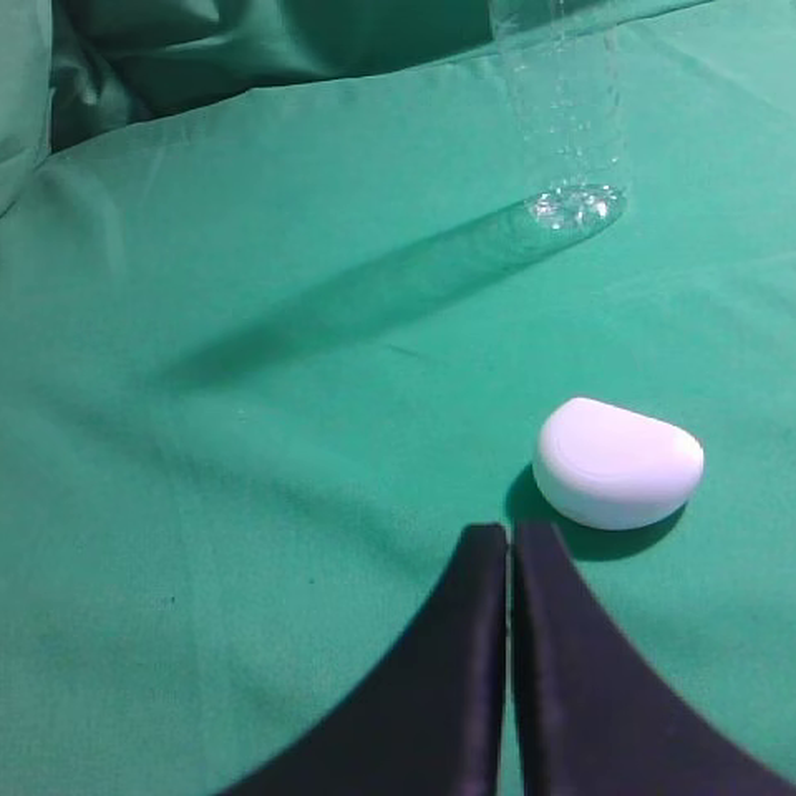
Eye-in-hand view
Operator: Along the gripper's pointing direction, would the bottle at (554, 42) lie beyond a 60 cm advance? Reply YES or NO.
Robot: NO
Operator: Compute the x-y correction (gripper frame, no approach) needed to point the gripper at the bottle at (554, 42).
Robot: Move 21 mm right and 78 mm up.
